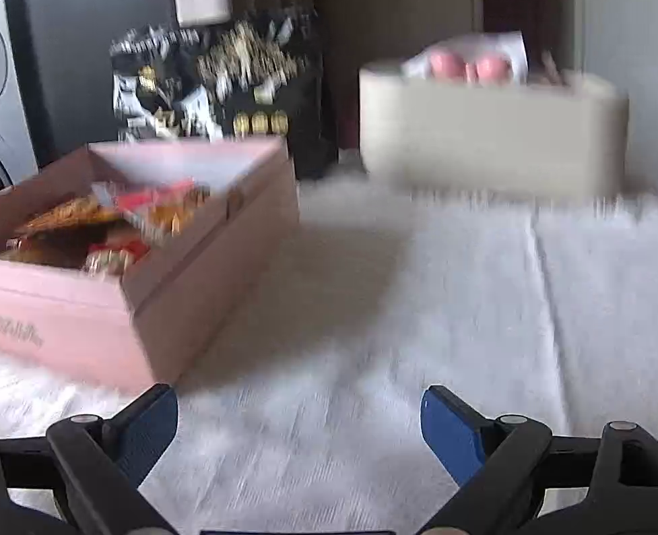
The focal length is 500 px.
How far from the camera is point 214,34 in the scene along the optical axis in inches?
14.95

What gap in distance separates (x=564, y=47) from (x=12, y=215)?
40.96 inches

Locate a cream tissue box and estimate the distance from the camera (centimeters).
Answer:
(485, 129), 33.0 centimeters

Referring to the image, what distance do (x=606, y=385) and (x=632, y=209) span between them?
197 mm

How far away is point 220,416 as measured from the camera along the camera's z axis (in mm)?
196

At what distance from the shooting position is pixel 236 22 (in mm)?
372

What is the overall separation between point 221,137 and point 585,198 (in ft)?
0.963

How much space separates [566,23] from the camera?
874mm

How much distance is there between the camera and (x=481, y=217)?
1.136 ft

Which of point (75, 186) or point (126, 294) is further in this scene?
point (75, 186)

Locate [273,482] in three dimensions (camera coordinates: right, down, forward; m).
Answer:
(-0.019, 0.076, 0.166)

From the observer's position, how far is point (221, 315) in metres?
0.244

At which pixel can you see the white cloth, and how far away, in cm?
(425,304), 26.0 cm

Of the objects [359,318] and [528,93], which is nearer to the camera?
[359,318]

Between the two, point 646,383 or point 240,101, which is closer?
point 646,383

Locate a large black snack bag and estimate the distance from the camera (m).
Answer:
(217, 82), 0.394 m

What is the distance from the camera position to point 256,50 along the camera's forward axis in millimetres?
378

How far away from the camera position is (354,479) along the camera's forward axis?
6.58 inches

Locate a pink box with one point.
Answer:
(75, 317)

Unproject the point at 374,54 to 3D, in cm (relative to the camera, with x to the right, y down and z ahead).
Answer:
(8.6, -38.0, 84.4)

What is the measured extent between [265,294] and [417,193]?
0.156 metres
